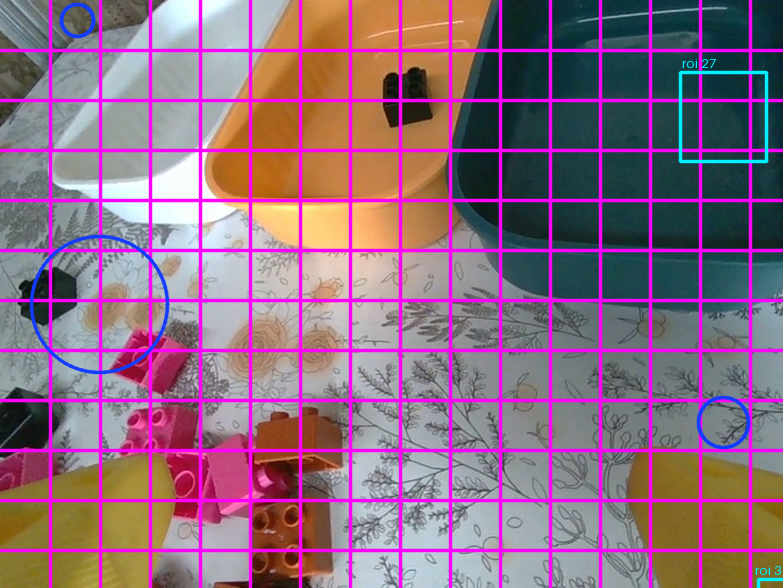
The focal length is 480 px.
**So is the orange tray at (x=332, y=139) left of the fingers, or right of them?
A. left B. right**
A

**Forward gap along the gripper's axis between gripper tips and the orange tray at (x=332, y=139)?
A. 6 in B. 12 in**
B

